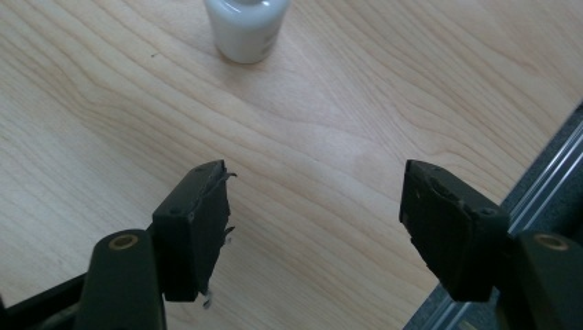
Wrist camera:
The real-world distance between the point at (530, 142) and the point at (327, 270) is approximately 14.2 centimetres.
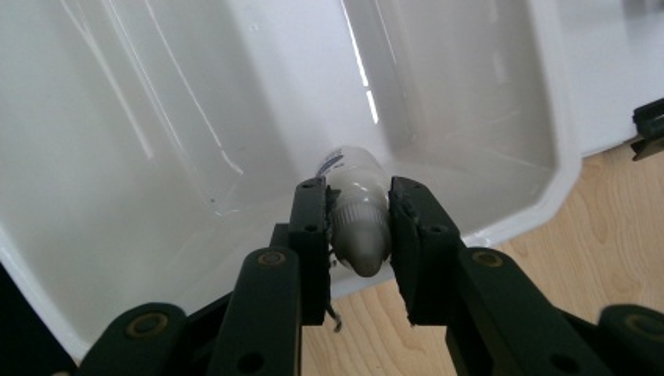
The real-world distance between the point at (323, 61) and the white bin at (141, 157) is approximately 12.7 centimetres.
